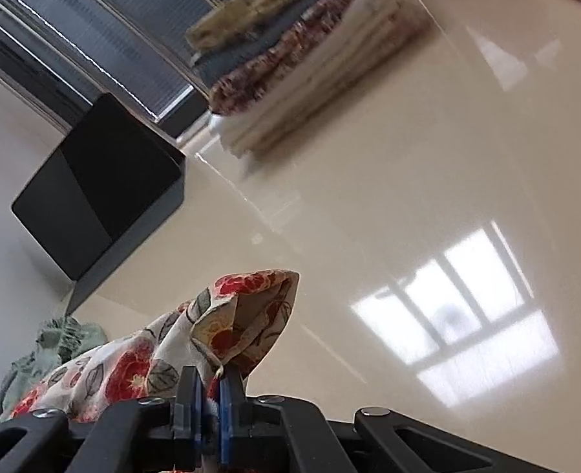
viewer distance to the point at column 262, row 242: 16 inches
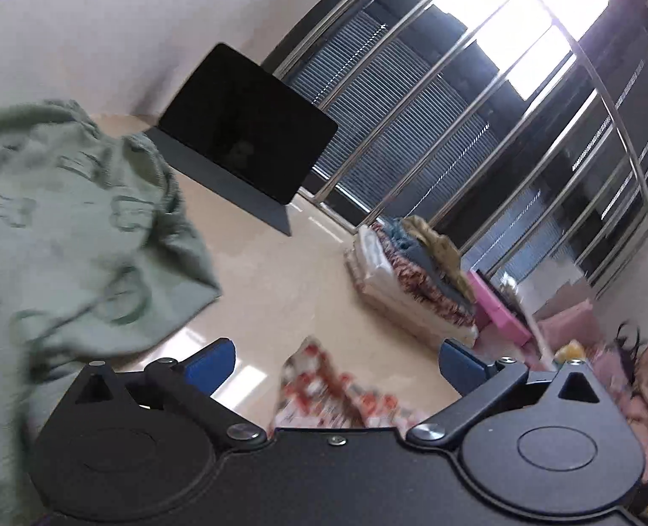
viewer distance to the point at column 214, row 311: 10 inches
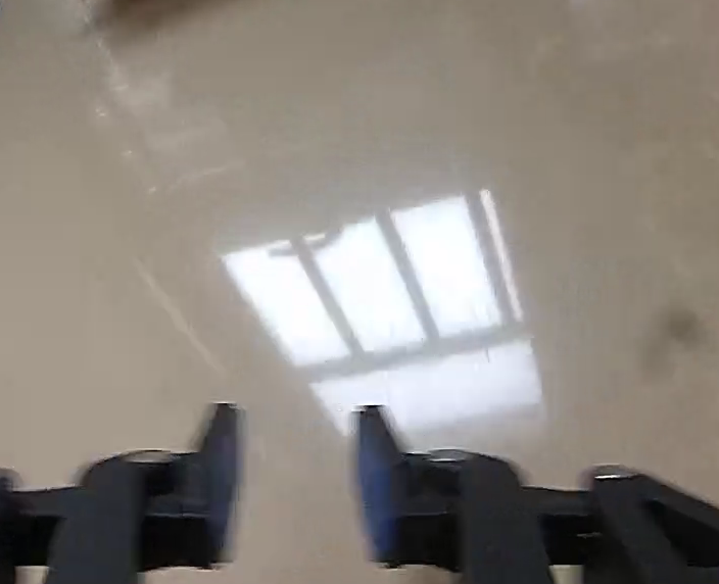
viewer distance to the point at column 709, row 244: 8 inches
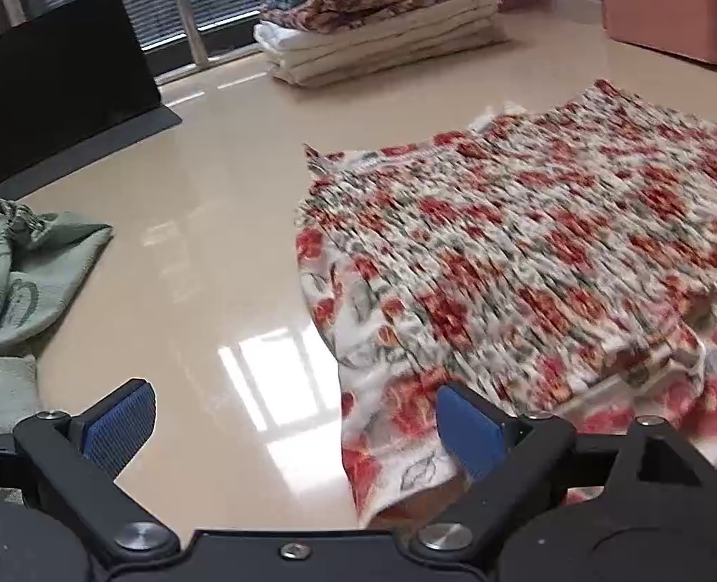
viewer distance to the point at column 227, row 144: 17 inches
